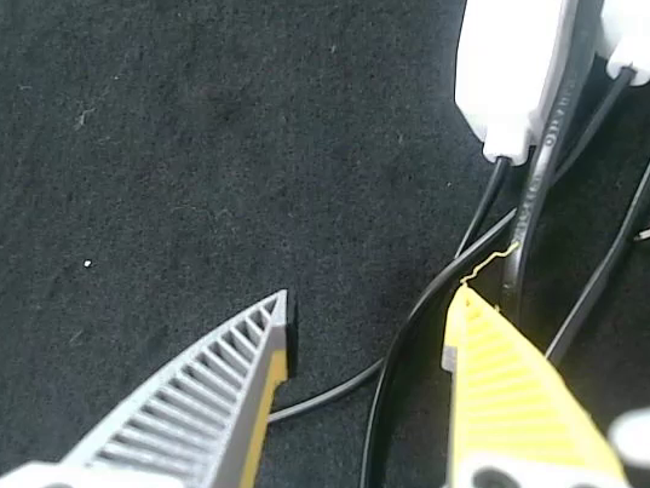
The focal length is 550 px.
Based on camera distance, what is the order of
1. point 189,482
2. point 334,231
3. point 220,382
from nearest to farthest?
point 189,482 < point 220,382 < point 334,231

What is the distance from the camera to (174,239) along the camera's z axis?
172 mm

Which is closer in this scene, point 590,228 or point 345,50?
point 590,228

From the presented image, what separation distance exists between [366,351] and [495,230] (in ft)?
0.15

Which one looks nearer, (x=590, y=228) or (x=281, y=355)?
(x=281, y=355)

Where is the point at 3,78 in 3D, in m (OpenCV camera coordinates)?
(-0.121, -0.063, 0.205)

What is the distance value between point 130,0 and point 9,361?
13.0 centimetres

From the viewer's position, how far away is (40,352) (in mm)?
181

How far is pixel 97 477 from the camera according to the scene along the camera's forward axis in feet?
0.24

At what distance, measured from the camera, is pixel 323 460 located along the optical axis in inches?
5.86

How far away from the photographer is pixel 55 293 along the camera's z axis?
183 millimetres

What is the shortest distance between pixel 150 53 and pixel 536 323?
0.486 feet

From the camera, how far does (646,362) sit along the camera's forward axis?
130 millimetres

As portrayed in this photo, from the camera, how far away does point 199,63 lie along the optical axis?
0.18m

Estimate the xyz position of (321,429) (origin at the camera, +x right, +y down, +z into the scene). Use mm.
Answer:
(-1, 50, 150)

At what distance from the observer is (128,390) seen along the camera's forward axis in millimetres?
170

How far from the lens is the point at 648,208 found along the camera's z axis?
13.4 cm

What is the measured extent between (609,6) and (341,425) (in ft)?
0.40

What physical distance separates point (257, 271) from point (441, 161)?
2.42 inches

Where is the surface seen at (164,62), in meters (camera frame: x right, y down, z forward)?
(-0.054, -0.061, 0.183)

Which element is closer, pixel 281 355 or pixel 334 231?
pixel 281 355

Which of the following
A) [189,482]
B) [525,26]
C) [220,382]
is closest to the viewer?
[189,482]

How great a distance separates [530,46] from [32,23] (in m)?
0.18
